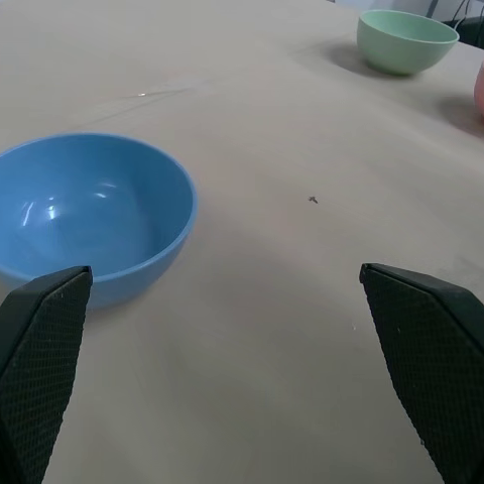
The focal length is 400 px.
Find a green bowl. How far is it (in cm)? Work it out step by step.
Location: (399, 42)
Opposite edges: (357, 37), (448, 50)
Span in pixels = sqrt((448 - 357)^2 + (50 - 37)^2) = 92 px
Physical span ≈ 11.0 cm
Distance from the camera = focal length * physical span / span in pixels = 400 * 11.0 / 92 = 47.8 cm
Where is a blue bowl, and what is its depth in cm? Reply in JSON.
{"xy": [104, 202], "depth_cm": 27.8}
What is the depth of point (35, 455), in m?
0.07
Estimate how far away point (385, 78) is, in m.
0.52
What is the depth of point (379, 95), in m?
0.48
